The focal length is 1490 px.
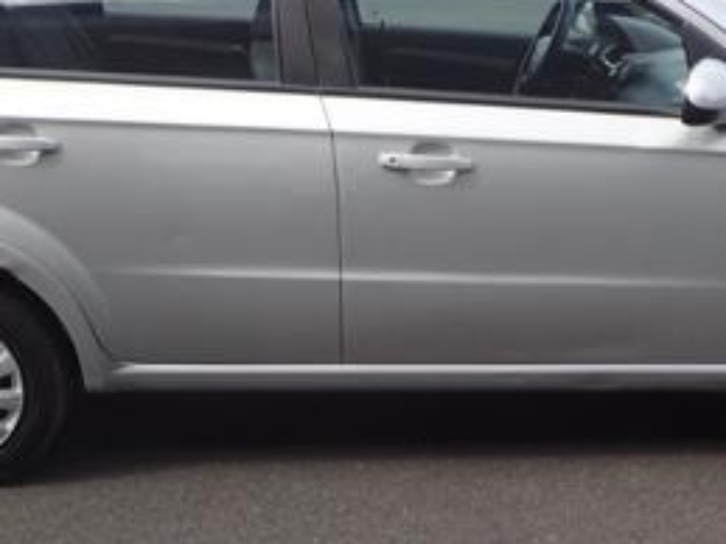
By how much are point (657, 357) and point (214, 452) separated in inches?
57.1

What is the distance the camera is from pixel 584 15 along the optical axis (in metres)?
4.47

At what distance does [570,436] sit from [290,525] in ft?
3.69

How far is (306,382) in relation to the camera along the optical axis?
4.54m

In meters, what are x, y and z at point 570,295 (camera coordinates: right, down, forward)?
(0.62, 0.07, 4.41)

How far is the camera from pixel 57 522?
432cm

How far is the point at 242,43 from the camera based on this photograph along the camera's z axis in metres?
4.36

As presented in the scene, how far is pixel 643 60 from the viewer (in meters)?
4.49

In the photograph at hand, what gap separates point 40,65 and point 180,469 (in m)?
1.32

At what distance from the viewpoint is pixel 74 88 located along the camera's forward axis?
4296mm

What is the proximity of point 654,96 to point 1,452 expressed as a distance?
2.23 metres

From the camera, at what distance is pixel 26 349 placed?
442cm

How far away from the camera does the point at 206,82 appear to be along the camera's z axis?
4327mm

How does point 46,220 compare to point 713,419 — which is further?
point 713,419

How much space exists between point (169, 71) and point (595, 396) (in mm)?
1966

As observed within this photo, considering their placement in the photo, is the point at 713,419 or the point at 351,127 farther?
the point at 713,419

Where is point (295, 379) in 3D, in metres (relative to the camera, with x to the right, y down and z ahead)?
(-0.20, 0.33, 4.53)

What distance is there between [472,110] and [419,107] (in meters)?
0.16

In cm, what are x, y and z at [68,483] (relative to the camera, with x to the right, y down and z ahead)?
(-91, 65, 459)

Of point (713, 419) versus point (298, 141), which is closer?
point (298, 141)

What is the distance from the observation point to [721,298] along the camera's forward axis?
14.6 ft
